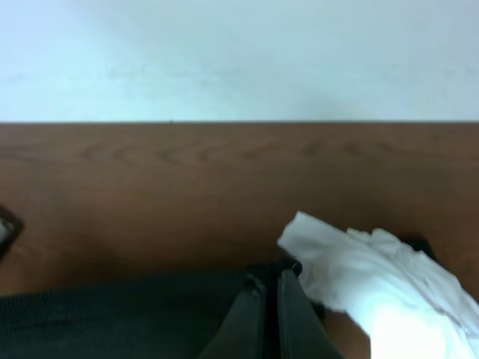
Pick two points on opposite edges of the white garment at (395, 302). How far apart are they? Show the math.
Real size: about 15.4 cm
Edges: (367, 333), (435, 262)
Apparent size = sqrt((435 - 367)^2 + (333 - 262)^2) = 98 px
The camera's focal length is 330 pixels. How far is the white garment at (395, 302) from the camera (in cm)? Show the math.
Distance = focal length * real size / apparent size = 330 * 15.4 / 98 = 51.9 cm
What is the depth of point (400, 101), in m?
0.70
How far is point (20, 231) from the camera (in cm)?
65.2
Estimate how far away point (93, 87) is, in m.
0.73
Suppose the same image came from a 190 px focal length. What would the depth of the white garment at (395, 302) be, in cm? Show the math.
Distance = focal length * real size / apparent size = 190 * 15.4 / 98 = 29.9 cm
